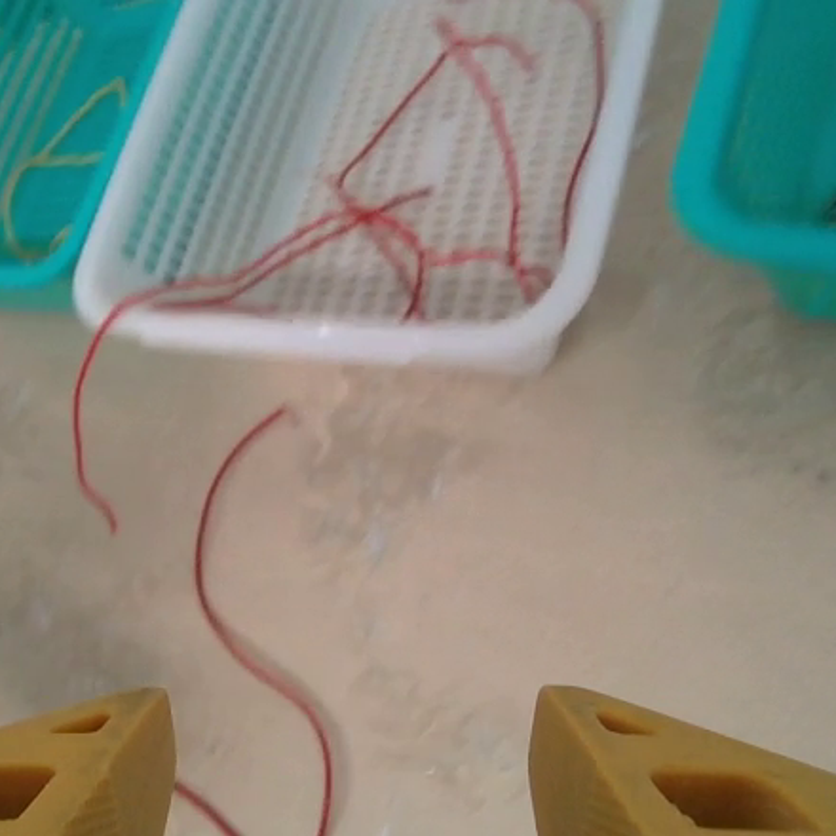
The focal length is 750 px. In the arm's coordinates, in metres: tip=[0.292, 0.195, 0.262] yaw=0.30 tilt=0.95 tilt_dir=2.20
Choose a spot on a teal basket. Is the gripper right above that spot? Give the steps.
Teal basket: at (774, 143)
Where the gripper would land: (613, 762)
Gap right in the picture ≈ 0.102 m
Gap up in the picture ≈ 0.233 m
Picture right, in the arm's axes = (cos(yaw), sin(yaw)) = (cos(0.30), sin(0.30)) = (0.955, 0.296)
Picture up, in the arm's axes = (-sin(yaw), cos(yaw)) = (-0.296, 0.955)
Move = gap right * picture right + gap up * picture up = 0.102 * (0.955, 0.296) + 0.233 * (-0.296, 0.955) = (0.028, 0.253) m
New position = tip + move = (0.292, 0.195) + (0.028, 0.253) = (0.320, 0.448) m
Length of the move = sqrt(0.028^2 + 0.253^2) = 0.255 m
Lined up (within 0.02 m)? 0.255 >= 0.02, so no
